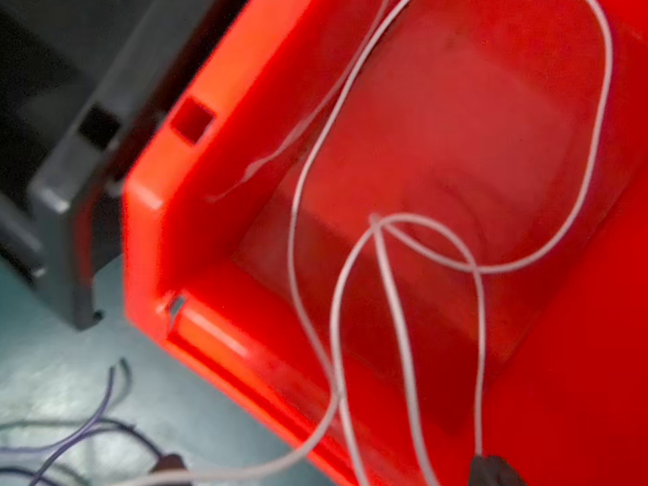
Estimate the real-world distance between point [66, 239] and point [416, 9].
=> approx 132 mm
So how far away from us is point [407, 246] in this picture?
=> It's 161 mm away.
Tell me the distance between the camera and point [252, 372].
=> It's about 121 mm away.
Can you tell how far point [66, 239] is from the camera?
=> About 97 mm from the camera.
Depth reading at point [193, 279]?
=> Point [193, 279] sits about 130 mm away.
Check if point [416, 9] is closer to camera than point [296, 117]. (Y/N)
=> N.
Give an estimate of the distance between point [193, 279] and point [252, 372].
=> About 30 mm.
